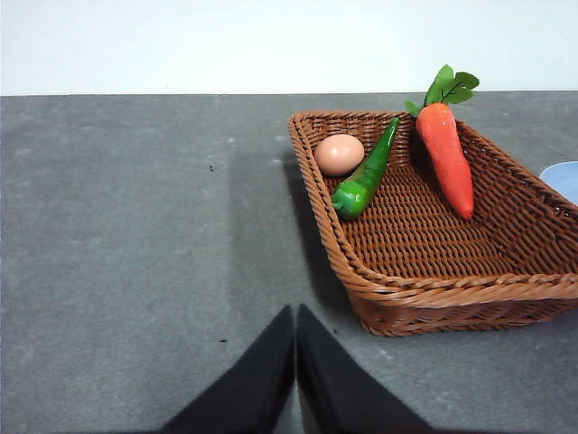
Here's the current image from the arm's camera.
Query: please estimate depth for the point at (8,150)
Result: around 484 millimeters
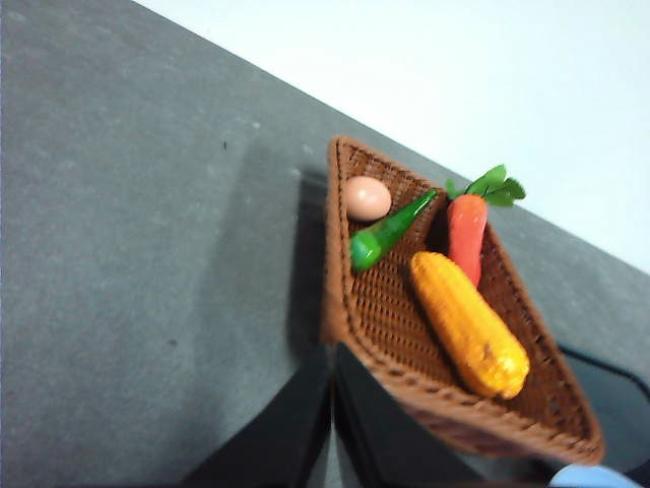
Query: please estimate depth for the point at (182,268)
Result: around 305 millimeters
